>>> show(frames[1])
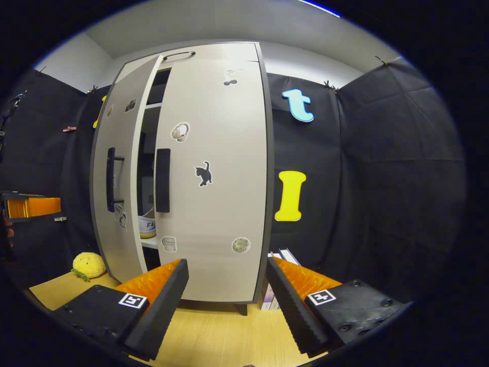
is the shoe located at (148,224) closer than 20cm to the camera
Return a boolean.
false
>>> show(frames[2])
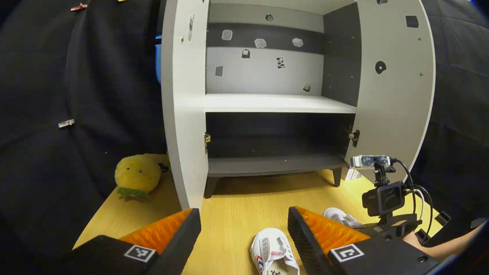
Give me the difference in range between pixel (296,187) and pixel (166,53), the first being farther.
That's about 43.3cm.
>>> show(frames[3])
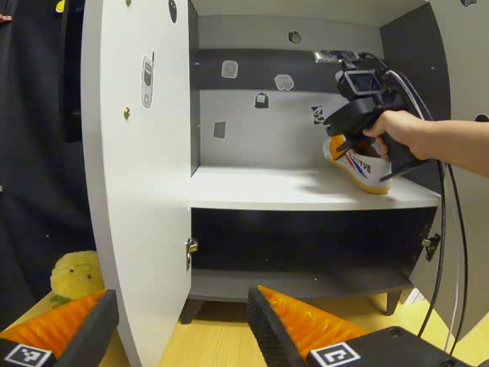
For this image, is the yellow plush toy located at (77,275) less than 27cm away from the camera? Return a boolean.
false
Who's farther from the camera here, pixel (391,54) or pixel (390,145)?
Pixel (391,54) is further away.
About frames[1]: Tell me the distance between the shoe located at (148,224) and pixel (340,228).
My estimate is 102.5cm.
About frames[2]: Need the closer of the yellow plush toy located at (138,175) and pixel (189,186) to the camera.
That would be pixel (189,186).
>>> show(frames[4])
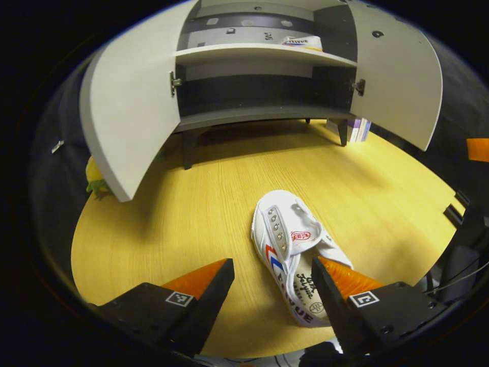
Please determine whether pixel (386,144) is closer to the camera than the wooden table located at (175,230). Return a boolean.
false
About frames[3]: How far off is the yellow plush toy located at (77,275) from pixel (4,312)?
roughly 62.4cm
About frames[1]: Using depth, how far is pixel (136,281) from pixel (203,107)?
Straight line: 38.9cm.
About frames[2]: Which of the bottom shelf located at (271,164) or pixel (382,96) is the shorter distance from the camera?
It's pixel (382,96).
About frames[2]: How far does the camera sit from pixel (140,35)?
58.8cm, roughly.
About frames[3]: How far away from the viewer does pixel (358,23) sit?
55.9cm from the camera.
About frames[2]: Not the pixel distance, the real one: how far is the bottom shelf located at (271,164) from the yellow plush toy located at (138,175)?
Close to 43.1cm.
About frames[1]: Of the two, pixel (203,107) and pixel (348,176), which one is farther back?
The more distant is pixel (348,176).
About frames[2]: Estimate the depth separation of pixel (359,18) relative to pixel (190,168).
8.1cm behind.
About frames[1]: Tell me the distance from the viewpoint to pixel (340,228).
Around 86.1cm.
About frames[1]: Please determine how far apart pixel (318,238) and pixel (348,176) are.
Roughly 48.1cm in a straight line.
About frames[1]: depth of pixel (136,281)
Maybe 7.6cm.
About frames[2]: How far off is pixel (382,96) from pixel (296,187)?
About 43.7cm, straight-line.
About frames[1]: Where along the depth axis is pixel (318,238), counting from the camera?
Looks like 92.8cm.
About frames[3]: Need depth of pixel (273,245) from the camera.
The depth is 62.3cm.
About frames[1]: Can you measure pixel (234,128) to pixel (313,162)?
About 72.4cm.
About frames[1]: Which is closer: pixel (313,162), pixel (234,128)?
Pretty sure it's pixel (234,128).
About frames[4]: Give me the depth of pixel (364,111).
I'd estimate 30.4cm.
